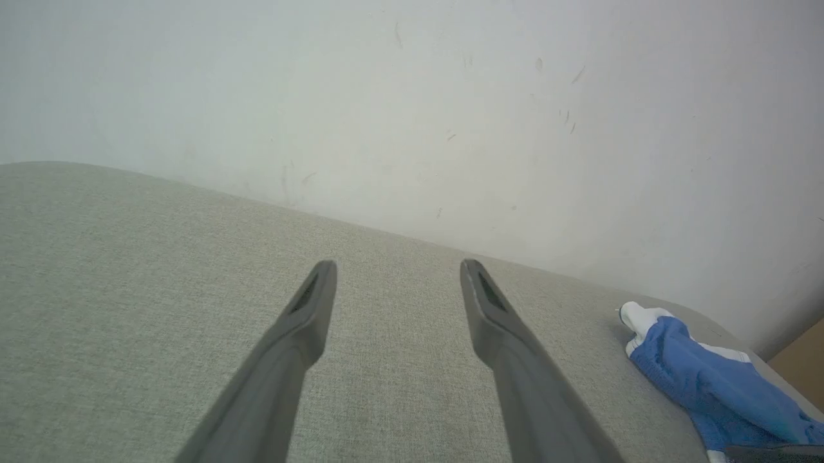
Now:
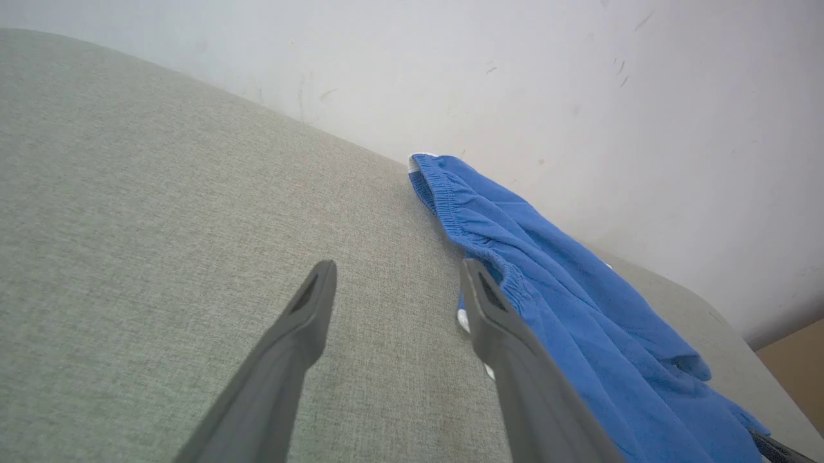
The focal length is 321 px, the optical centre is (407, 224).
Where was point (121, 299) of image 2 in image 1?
[127, 408]
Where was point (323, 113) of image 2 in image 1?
[306, 194]
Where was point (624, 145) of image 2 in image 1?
[585, 182]
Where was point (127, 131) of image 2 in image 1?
[126, 248]
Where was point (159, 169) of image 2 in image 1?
[156, 280]
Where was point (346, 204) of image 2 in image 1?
hidden
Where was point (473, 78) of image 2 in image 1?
[436, 146]
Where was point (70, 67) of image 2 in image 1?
[72, 193]
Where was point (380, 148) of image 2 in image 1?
[362, 217]
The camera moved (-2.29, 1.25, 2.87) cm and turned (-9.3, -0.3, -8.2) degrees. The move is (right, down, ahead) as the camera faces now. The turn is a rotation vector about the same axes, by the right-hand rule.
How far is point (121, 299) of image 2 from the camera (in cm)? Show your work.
Match in image 1: (127, 408)
Lens distortion: too large to triangulate
Depth by eye: about 13.9 cm
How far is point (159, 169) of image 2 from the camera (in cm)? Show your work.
Match in image 1: (156, 280)
Lens distortion: small
With the camera's turn undone = (156, 280) rotated by (9.3, 0.3, 8.2) degrees = (159, 192)
Parallax in y = 192 - 169 = 23 px
Pixels from centre = 192 - 224 = -32 px
Depth = (focal length * move down - pixels from centre * move ahead) / parallax = (321 * 1.25 - (-32) * 2.87) / 23 = (401.25 - (-91.84)) / 23 = 493.09 / 23 = 21.4 cm
